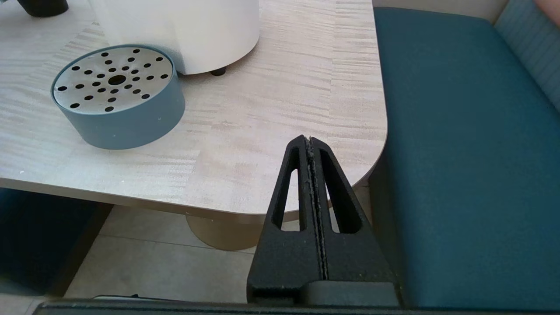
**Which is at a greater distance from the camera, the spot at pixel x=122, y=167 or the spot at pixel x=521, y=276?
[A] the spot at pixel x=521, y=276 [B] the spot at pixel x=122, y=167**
A

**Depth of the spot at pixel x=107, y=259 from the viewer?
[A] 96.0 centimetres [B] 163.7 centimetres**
A

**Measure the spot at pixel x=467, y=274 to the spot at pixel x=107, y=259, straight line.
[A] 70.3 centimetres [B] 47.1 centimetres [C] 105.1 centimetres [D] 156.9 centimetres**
C

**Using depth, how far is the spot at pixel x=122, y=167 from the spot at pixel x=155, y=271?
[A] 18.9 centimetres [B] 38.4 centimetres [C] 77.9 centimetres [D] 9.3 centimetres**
C

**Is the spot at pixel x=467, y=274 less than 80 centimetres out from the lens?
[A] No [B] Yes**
B

